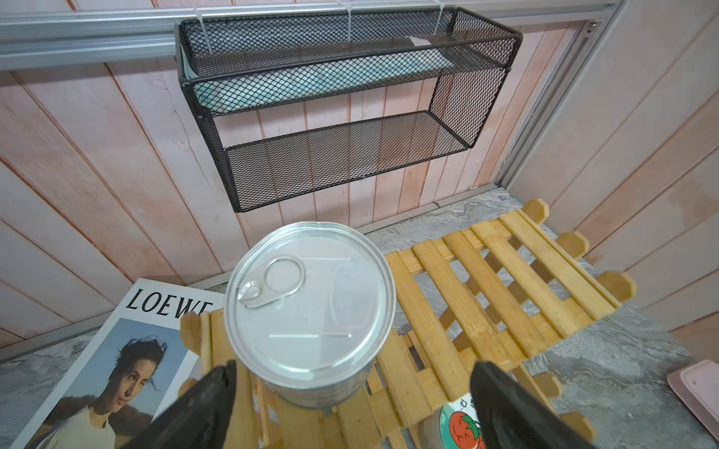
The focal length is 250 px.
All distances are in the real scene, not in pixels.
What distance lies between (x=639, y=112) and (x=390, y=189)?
0.471m

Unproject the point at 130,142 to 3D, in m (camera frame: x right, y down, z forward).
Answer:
(-0.277, -0.102, 0.314)

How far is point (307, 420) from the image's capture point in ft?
0.444

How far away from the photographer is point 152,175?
348 mm

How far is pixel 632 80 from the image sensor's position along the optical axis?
0.461 meters

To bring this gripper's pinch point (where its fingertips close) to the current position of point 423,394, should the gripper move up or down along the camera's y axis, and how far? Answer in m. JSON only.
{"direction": "down", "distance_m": 0.038}

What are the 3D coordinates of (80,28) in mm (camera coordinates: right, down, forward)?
(-238, -165, 220)

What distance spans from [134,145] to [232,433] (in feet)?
1.136

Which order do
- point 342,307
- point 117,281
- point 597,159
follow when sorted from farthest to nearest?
point 597,159
point 117,281
point 342,307

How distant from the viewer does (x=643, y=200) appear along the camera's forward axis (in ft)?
1.627

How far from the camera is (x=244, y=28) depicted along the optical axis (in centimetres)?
25.3

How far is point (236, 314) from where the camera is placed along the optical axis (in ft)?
0.342

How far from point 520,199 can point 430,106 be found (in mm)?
473

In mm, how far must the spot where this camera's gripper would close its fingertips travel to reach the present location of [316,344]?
17

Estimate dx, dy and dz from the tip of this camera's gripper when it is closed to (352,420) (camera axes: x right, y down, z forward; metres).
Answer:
(-0.001, 0.045, 0.040)

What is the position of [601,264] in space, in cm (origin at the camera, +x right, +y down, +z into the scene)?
(57.9, 7.7, 58.7)

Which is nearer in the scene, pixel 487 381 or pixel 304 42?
pixel 487 381

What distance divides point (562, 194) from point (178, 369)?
84.8 cm

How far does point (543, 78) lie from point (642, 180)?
26.8cm

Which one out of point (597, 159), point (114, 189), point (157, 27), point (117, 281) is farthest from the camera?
point (597, 159)

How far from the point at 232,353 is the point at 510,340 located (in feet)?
0.588

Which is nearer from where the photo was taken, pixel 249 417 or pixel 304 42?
pixel 249 417

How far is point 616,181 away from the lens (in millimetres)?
522

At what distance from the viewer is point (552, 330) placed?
17.4 centimetres

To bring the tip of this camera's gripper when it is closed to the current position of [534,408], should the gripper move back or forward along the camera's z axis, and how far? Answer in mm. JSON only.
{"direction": "back", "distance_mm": 26}

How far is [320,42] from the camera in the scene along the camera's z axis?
29.2 centimetres

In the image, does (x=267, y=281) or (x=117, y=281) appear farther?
(x=117, y=281)
